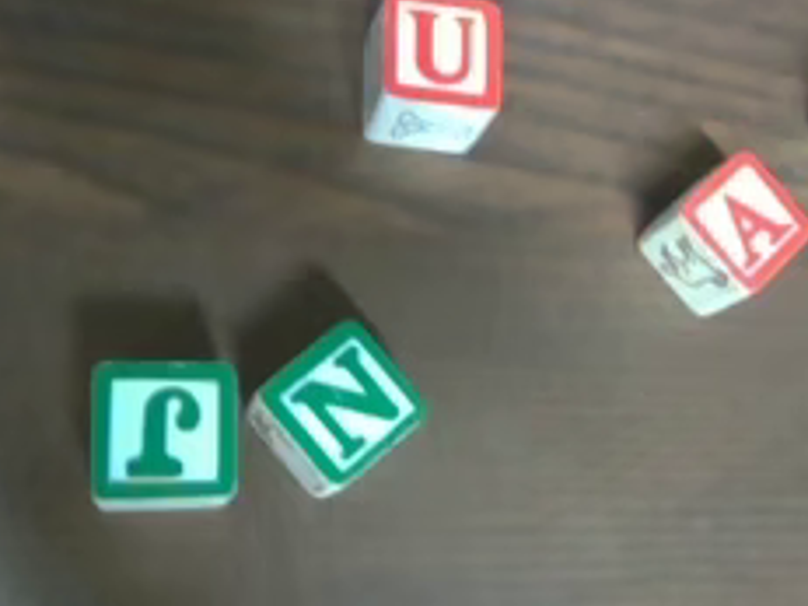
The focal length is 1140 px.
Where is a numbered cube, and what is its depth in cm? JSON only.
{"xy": [162, 404], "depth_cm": 24.7}
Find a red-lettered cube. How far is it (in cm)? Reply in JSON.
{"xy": [435, 33], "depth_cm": 28.6}
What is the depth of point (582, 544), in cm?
30.3
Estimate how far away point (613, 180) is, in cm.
32.8
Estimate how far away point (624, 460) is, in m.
0.312
